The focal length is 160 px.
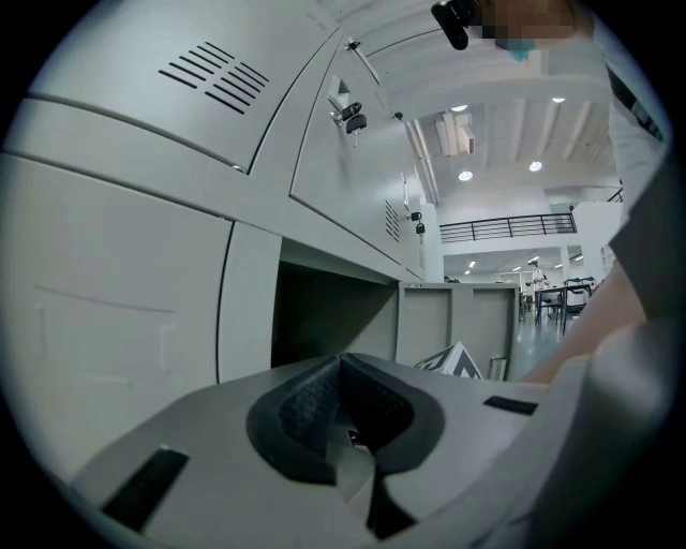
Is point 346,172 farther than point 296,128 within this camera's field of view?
Yes

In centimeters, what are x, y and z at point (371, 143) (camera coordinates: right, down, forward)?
(4.9, -22.1, 23.1)

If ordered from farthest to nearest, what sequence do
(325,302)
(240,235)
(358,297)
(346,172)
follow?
(325,302), (358,297), (346,172), (240,235)

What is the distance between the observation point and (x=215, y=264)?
65 mm

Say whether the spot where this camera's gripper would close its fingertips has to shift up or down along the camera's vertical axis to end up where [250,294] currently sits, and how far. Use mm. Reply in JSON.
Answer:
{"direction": "up", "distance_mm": 42}

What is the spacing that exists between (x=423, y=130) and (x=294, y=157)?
4895 mm

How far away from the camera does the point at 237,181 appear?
0.237ft

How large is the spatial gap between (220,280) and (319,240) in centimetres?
7.7

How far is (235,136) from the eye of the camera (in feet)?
0.221

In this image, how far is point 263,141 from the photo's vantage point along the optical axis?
8.3 centimetres

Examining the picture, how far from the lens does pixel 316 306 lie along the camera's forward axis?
0.425m

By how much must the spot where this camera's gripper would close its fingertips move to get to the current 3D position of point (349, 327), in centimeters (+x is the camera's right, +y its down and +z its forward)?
(0.9, 7.2, 24.5)

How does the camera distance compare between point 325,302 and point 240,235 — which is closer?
point 240,235

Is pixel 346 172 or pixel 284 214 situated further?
pixel 346 172

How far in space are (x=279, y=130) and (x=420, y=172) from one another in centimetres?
541.7

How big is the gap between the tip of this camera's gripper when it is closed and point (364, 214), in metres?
0.148

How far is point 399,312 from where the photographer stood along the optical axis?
0.286 meters

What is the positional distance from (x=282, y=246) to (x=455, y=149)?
18.069ft

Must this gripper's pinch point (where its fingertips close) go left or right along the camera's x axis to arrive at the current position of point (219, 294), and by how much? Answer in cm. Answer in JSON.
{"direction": "left", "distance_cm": 6.7}

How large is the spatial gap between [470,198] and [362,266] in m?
6.500

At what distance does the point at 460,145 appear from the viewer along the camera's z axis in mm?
3049

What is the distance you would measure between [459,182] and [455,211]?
39.30 inches

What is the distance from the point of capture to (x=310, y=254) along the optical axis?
0.415 feet

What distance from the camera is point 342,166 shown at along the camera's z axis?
0.511ft

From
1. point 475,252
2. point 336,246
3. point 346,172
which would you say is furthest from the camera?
point 475,252

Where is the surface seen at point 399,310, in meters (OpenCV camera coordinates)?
(0.105, 0.070, 0.285)

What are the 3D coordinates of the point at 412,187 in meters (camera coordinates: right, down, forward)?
(0.236, -0.291, 0.489)
